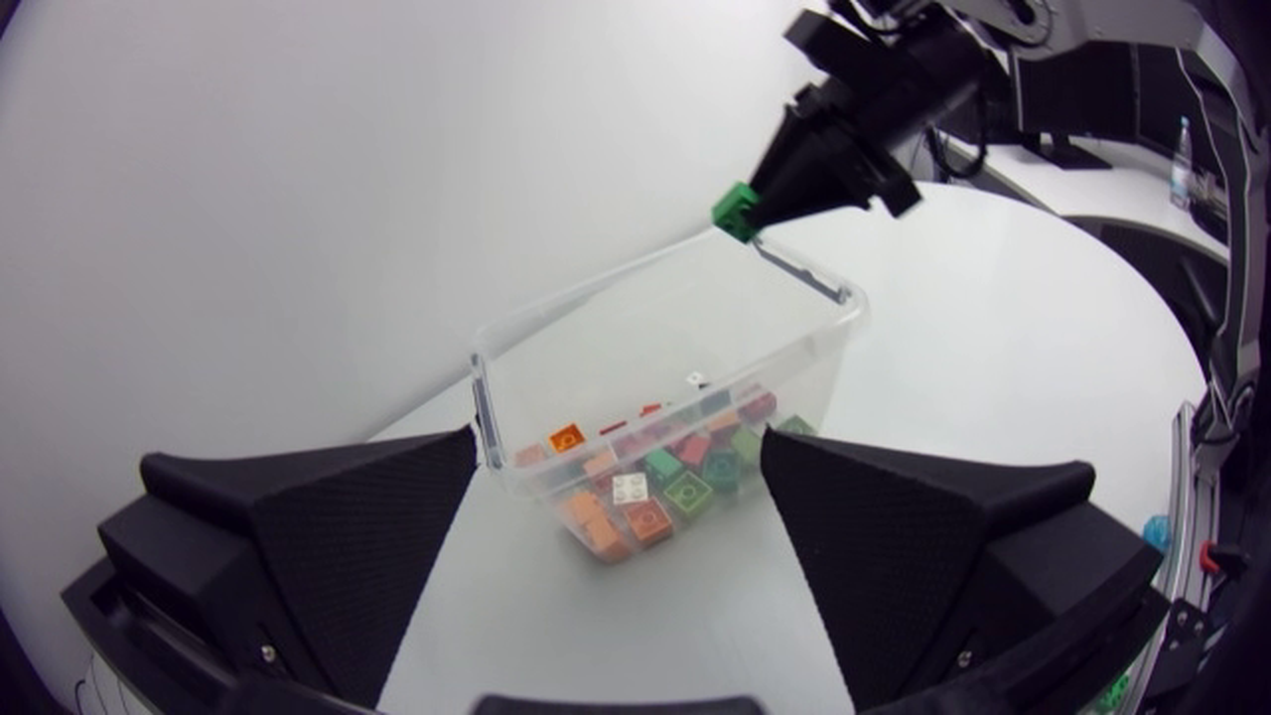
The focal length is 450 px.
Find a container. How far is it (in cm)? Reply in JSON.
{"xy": [638, 376], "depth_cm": 44.0}
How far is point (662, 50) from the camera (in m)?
0.67
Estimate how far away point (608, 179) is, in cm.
69.6
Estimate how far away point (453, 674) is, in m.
0.28
